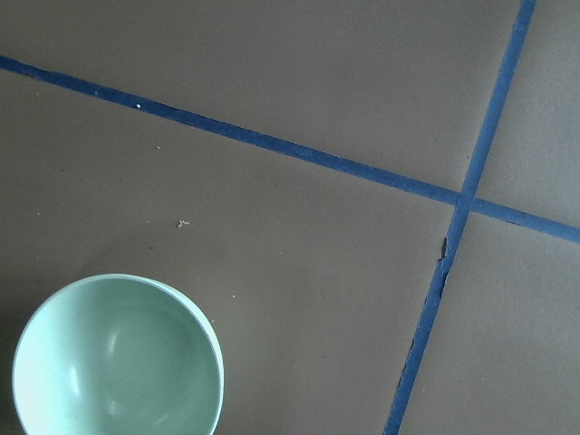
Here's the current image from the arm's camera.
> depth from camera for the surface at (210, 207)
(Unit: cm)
Looks like 31.2 centimeters.
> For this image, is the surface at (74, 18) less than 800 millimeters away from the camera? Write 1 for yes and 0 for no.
1
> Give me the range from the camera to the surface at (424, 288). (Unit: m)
I'd say 0.301 meters.
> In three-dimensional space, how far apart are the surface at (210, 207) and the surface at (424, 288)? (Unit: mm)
roughly 167 millimeters
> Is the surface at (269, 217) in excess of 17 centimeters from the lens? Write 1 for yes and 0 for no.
1
